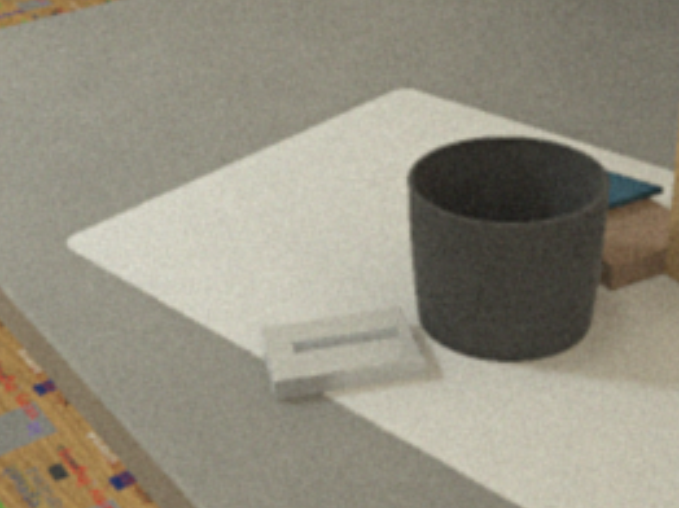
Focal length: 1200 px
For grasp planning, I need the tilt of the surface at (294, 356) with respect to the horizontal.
about 6°
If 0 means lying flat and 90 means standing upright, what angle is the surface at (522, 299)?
about 87°
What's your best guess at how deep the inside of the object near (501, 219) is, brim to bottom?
about 6.0 centimeters
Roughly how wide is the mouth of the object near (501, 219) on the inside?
about 8.0 centimeters
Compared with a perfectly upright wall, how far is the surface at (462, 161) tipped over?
about 1°
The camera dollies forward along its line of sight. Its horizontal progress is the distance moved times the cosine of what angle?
about 30°
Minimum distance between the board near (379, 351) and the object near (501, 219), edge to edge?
about 0.8 centimeters
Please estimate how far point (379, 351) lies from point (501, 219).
about 10.1 centimeters
